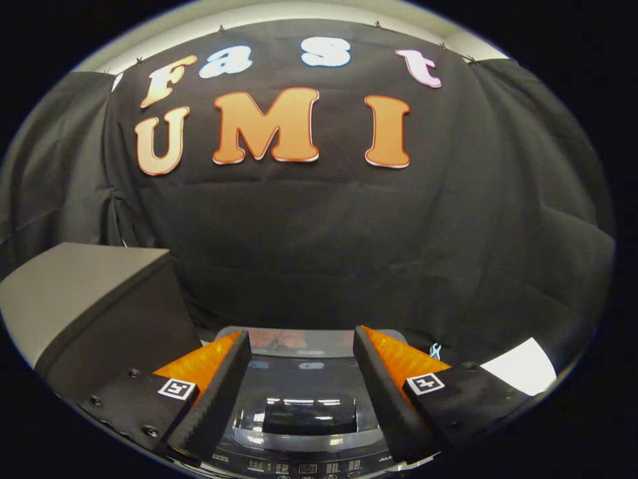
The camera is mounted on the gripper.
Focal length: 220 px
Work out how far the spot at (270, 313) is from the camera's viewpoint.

Its depth is about 96.6cm.

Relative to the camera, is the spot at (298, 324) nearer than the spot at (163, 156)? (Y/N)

N

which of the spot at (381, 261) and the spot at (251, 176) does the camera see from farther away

That's the spot at (381, 261).

